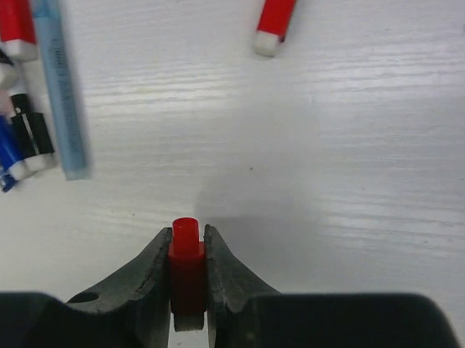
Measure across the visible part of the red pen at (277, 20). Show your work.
Physical size ≈ 1.1 cm
Edge pixels: (261, 16), (288, 24)
Size in the image = √((288 - 261)² + (24 - 16)²) = 28 px
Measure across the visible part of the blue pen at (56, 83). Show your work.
Physical size ≈ 1.2 cm
Edge pixels: (48, 85), (72, 81)
Size in the image = √((72 - 48)² + (85 - 81)²) = 24 px
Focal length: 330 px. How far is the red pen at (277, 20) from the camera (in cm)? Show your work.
Distance from the camera = focal length · physical size / size in the image = 330 · 1.1 / 28 = 13.0 cm
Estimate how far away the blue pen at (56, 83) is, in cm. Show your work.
Distance from the camera = focal length · physical size / size in the image = 330 · 1.2 / 24 = 16.5 cm
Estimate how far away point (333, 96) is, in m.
0.142
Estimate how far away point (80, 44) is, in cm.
16.4
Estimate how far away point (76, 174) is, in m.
0.176
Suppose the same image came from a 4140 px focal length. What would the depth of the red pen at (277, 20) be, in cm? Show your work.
Distance from the camera = focal length · physical size / size in the image = 4140 · 1.1 / 28 = 162.6 cm
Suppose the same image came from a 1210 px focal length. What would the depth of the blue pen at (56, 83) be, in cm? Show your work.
Distance from the camera = focal length · physical size / size in the image = 1210 · 1.2 / 24 = 60.5 cm
